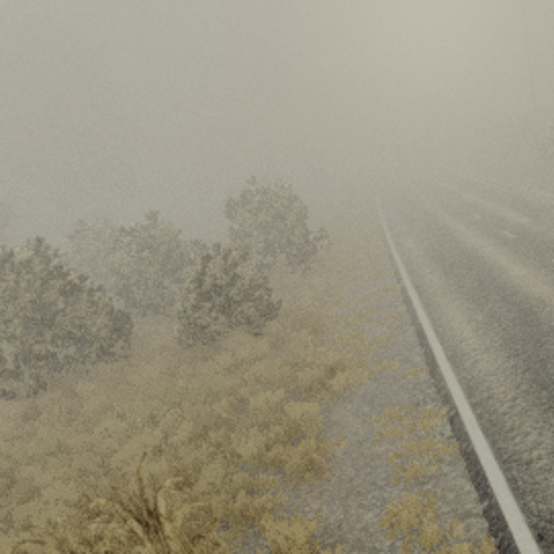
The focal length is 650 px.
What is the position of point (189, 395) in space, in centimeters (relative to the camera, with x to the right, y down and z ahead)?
(-159, 233, 1296)

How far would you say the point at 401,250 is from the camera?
2327cm

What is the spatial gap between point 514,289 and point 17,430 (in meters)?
10.9

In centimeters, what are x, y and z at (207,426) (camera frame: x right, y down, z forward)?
(-108, 250, 1100)

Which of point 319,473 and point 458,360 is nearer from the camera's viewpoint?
point 319,473

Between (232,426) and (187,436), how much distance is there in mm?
993

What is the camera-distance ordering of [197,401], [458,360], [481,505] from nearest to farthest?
[481,505]
[458,360]
[197,401]

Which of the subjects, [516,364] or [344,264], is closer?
[516,364]

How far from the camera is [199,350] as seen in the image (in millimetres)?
15987

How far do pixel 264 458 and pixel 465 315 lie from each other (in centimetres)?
578

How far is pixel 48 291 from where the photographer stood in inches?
682

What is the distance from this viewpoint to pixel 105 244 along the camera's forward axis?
32841 millimetres

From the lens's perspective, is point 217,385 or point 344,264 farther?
point 344,264

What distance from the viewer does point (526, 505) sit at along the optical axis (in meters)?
6.15

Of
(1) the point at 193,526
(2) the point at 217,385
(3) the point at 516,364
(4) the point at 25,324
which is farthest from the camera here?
(4) the point at 25,324

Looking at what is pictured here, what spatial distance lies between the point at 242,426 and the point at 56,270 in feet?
27.0

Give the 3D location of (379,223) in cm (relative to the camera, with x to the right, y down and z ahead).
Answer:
(528, -257, 3295)
